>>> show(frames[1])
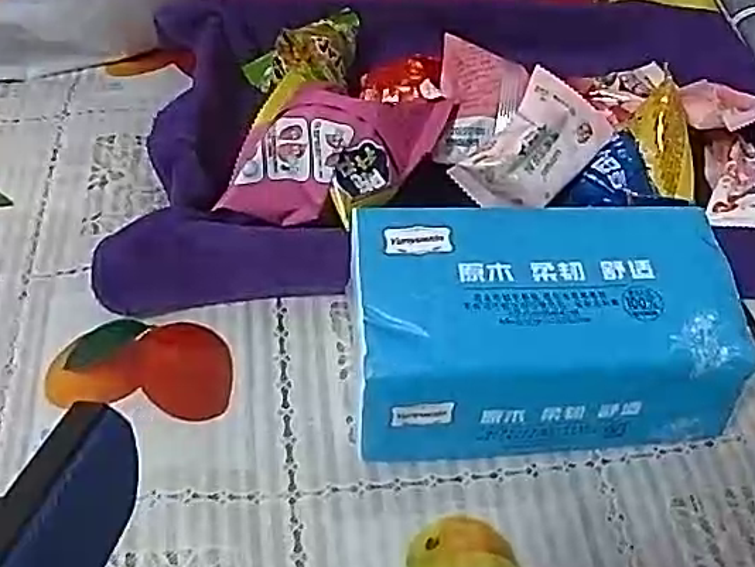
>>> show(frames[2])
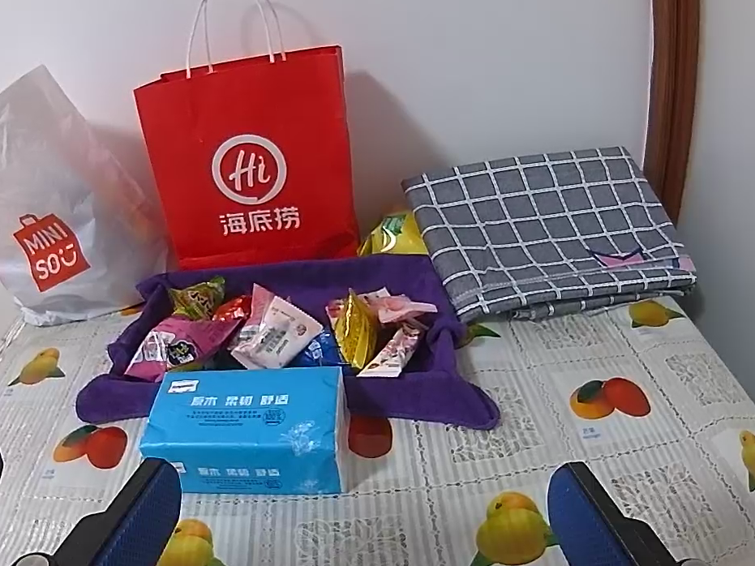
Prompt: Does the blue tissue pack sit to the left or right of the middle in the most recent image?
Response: left

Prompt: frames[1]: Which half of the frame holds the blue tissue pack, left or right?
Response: right

